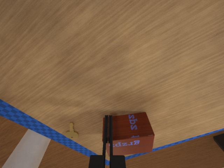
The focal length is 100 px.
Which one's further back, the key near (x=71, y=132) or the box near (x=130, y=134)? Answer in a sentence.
The key is further.
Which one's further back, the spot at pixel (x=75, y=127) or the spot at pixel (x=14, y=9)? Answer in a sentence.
The spot at pixel (x=75, y=127) is further.
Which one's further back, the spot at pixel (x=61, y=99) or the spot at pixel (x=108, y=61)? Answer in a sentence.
The spot at pixel (x=61, y=99) is further.
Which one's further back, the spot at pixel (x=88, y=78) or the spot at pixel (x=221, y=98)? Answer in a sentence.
The spot at pixel (x=221, y=98) is further.
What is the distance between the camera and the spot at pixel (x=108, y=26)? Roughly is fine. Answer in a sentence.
I'd say 10 cm.
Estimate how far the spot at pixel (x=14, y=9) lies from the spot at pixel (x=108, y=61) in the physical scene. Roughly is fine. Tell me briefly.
Close to 10 cm.
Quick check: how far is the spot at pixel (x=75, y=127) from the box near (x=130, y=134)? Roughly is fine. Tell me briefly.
roughly 11 cm
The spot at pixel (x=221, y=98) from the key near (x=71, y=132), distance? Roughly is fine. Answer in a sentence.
I'd say 27 cm.
